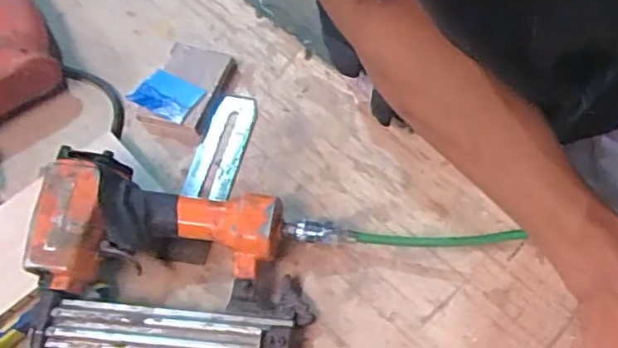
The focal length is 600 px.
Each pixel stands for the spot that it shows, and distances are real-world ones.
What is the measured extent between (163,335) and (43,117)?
276 millimetres

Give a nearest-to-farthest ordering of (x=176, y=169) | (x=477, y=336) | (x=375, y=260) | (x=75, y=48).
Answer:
(x=477, y=336) < (x=375, y=260) < (x=176, y=169) < (x=75, y=48)

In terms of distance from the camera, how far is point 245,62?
2.134ft

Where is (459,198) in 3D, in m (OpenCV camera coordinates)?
(0.143, 0.023, 0.544)

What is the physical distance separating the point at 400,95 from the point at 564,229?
0.137 m

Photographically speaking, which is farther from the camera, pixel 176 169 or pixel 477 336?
pixel 176 169

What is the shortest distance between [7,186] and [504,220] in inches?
18.28

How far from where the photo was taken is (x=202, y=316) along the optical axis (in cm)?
49.8

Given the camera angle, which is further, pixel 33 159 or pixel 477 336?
pixel 33 159

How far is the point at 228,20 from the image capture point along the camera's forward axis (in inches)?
26.69

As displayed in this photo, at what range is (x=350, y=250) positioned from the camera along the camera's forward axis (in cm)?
53.3

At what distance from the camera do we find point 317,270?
53.3 centimetres

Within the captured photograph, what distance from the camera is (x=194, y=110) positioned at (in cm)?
62.0

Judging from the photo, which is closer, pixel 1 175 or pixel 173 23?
pixel 1 175

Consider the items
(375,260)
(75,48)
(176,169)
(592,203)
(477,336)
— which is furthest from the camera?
(75,48)

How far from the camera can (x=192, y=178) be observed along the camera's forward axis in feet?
1.933

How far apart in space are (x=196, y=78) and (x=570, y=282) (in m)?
0.426

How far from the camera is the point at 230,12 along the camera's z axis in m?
0.683

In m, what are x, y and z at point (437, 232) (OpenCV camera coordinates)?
(0.118, 0.053, 0.530)

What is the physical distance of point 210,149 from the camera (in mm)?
607

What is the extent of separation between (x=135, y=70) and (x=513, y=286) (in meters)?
0.434

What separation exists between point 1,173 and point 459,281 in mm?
444

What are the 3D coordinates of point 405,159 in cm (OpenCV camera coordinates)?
(9.5, -1.4, 57.1)
